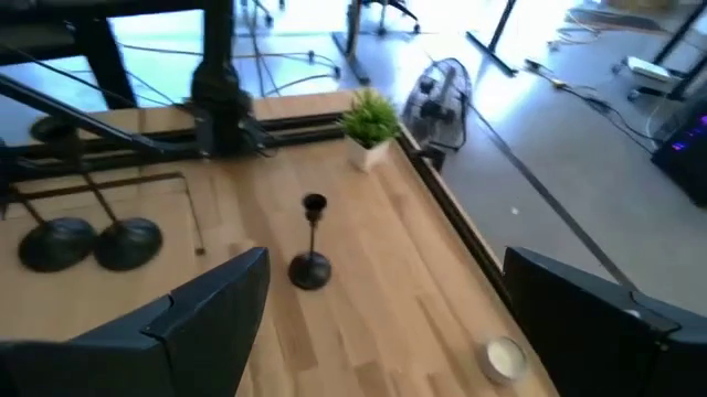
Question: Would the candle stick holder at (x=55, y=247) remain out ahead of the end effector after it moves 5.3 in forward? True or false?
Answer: True.

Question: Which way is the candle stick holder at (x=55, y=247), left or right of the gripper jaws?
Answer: Left.

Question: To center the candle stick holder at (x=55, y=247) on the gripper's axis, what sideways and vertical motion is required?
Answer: Left: 13.2 in and down: 4.9 in.

